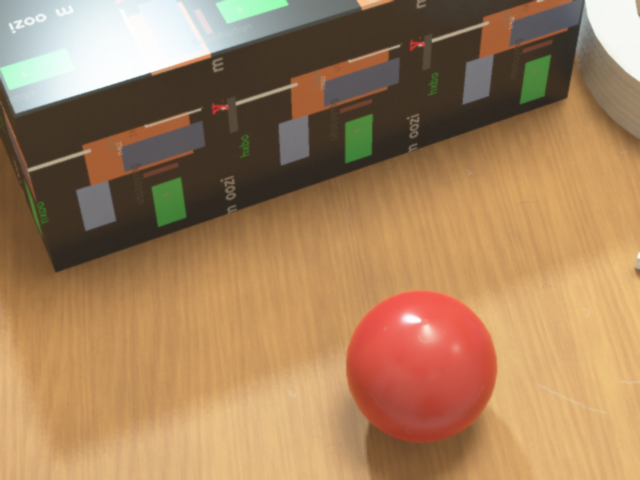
- The ball located at x=421, y=366 is how far from the camera?
- 14.5 in or so.
- What distance separates the surface at x=297, y=59 from the camera?
- I'd estimate 16.3 in.
- Find the distance between the ball located at x=421, y=366 and the surface at x=56, y=133.
- About 4.9 in, straight-line.
